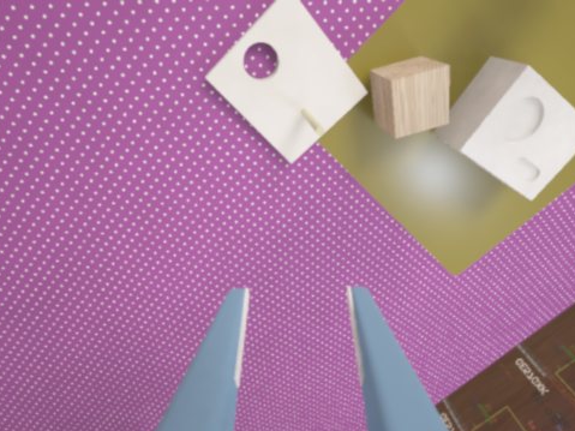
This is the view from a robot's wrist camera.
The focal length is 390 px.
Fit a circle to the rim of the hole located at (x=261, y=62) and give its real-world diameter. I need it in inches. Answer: 1.2
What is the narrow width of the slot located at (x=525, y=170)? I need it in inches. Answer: 0.6
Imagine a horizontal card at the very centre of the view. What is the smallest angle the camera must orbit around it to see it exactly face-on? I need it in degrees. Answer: 31
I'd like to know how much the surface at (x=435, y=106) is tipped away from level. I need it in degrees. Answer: 0
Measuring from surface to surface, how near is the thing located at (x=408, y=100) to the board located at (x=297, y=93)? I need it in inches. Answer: 0.3
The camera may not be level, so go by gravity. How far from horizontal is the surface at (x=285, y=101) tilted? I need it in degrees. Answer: 0
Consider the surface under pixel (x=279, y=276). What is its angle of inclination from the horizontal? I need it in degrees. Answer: 0
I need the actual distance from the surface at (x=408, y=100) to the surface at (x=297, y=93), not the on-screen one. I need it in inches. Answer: 3.7
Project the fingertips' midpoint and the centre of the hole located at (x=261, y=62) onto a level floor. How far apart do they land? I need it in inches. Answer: 1.6
